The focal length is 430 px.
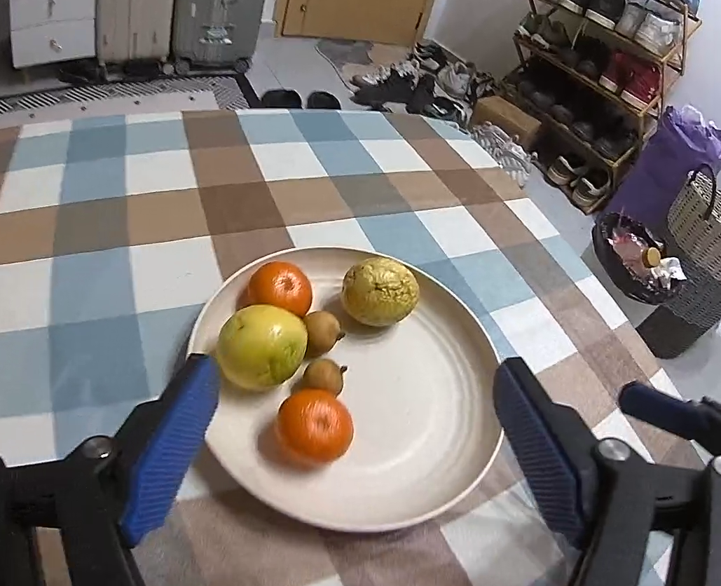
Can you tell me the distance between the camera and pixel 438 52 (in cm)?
251.9

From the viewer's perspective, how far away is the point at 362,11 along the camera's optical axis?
2.360 metres

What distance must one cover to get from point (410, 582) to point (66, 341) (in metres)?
0.318

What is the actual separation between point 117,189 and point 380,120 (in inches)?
16.57

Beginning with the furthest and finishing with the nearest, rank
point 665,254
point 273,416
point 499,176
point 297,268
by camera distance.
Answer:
1. point 665,254
2. point 499,176
3. point 297,268
4. point 273,416

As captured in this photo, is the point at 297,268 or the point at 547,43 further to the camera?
the point at 547,43

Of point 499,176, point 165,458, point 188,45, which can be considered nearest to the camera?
point 165,458

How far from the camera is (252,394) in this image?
0.310 m

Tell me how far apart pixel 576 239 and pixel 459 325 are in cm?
149.9

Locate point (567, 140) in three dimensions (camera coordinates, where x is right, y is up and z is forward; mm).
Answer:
(983, 696, 1778)

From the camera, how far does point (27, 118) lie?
126.8 cm

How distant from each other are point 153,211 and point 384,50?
2676 millimetres

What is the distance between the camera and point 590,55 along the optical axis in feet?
5.171

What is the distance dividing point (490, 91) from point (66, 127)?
2193mm

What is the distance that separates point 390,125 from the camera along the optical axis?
651 millimetres

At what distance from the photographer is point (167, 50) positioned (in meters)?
1.597

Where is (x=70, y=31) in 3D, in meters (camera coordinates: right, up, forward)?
(-1.289, 1.103, 1.311)

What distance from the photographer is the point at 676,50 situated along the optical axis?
4.073 ft

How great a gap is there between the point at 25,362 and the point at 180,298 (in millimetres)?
152

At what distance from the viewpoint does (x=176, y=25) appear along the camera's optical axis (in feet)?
4.989

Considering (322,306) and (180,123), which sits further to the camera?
(180,123)

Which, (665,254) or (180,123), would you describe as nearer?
(180,123)

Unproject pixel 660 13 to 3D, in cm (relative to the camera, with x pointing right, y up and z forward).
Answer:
(130.5, 114.2, 121.1)
